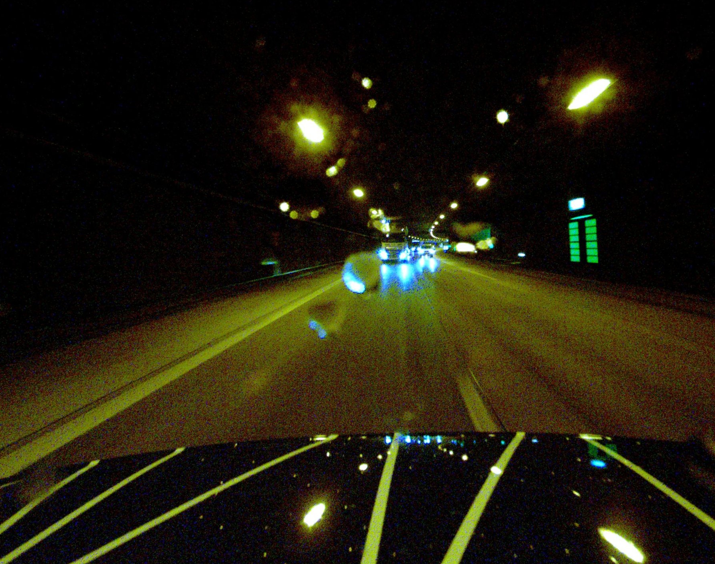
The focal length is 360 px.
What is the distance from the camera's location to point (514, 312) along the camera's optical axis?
8.52 metres

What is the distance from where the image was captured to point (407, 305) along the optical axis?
10308mm

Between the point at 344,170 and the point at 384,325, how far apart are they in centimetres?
907

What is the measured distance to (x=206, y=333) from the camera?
7.91 metres

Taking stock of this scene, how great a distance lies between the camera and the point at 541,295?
10897mm

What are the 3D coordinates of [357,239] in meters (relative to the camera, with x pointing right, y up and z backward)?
(0.08, 5.91, -50.10)

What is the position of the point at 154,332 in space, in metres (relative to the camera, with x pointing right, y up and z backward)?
(-4.20, -1.04, -8.25)

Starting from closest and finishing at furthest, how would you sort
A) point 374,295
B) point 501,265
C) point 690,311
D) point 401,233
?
1. point 690,311
2. point 374,295
3. point 501,265
4. point 401,233

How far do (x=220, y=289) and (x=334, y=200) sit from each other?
456 inches

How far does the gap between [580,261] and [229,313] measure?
16.9 metres

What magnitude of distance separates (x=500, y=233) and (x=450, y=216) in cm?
1138

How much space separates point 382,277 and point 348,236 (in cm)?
2456

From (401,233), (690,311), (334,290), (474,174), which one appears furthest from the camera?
(401,233)

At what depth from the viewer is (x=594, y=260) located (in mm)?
16428

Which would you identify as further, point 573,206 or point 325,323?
point 573,206

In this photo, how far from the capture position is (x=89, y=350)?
23.4 feet

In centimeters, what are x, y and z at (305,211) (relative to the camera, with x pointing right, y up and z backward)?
(-342, 473, -2441)

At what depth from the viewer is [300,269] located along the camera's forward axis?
24594 mm

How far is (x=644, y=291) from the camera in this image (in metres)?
10.6

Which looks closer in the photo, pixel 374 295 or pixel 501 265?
pixel 374 295

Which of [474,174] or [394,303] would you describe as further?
[474,174]

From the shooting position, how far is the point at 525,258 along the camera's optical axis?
87.2ft

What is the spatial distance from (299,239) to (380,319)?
56.0 feet
